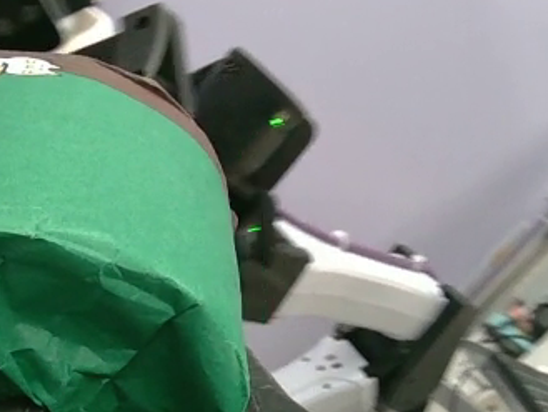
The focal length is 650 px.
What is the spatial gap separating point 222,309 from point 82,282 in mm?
24

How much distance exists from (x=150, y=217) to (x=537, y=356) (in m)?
3.479

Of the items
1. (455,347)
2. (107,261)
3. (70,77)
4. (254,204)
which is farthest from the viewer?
(455,347)

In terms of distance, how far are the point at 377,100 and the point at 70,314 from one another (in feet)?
2.413

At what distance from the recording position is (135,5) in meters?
0.764

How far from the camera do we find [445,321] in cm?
55.1

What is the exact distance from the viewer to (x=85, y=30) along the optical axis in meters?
0.327

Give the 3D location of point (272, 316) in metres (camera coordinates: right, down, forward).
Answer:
(-0.002, 0.071, 0.422)

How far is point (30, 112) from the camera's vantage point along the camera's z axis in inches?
4.81

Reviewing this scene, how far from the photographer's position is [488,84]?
2.637 feet

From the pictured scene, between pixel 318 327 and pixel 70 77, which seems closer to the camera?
pixel 70 77

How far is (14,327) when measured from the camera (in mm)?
93

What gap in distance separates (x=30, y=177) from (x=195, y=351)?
0.126ft

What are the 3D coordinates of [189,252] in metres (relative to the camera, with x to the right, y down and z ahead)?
(-0.014, 0.008, 0.109)

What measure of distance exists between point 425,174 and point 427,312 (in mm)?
308

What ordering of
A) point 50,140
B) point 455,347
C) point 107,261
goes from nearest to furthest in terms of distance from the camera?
point 107,261 < point 50,140 < point 455,347

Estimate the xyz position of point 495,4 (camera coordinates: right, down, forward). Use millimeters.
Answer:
(241, -220, 785)

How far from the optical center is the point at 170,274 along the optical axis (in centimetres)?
9.8

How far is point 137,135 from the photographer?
0.132 metres

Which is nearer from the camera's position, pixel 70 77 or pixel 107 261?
pixel 107 261

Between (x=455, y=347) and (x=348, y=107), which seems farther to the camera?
(x=348, y=107)

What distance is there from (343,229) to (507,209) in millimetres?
196

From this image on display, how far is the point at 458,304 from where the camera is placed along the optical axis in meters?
0.548
